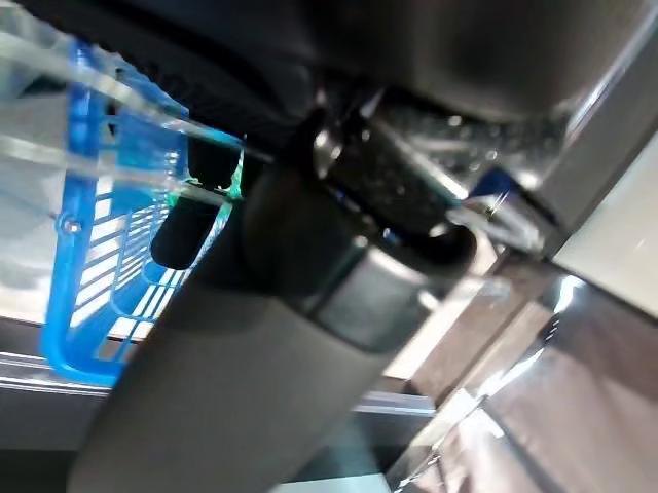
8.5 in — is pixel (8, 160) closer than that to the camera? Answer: Nope.
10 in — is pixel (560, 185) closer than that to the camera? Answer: Nope.
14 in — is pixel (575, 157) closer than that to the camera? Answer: Nope.
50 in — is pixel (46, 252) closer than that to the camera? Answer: Yep.
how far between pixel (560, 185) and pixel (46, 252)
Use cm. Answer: 93.0
